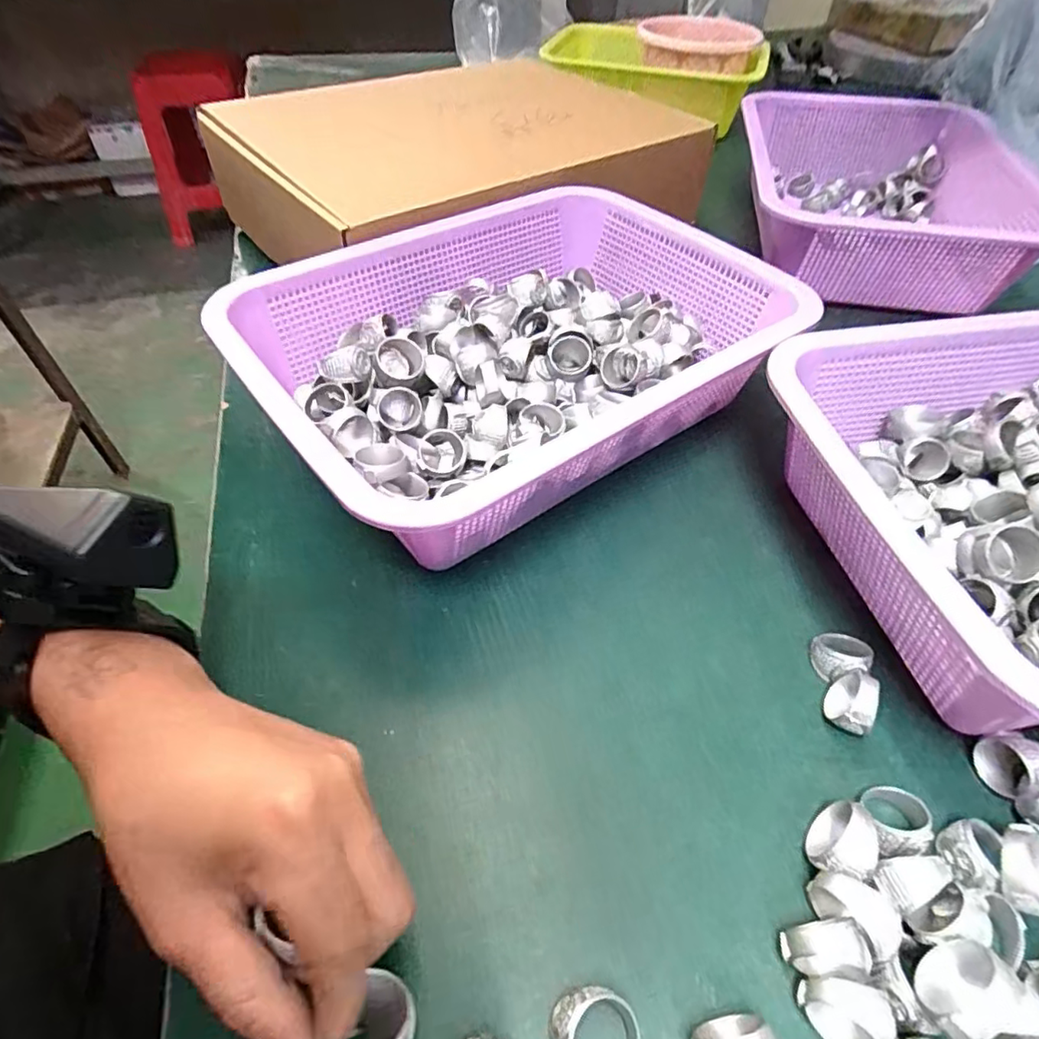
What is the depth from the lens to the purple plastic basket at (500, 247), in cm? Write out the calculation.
Opposite edges: (340, 504), (758, 257)
True span across the line of sight ≈ 30.1 cm
Span in the image = sqrt((758 - 340)^2 + (504 - 257)^2) = 486 px
Focal length ≈ 600 px
Depth = focal length * true span / span in the image = 600 * 30.1 / 486 = 37.2 cm
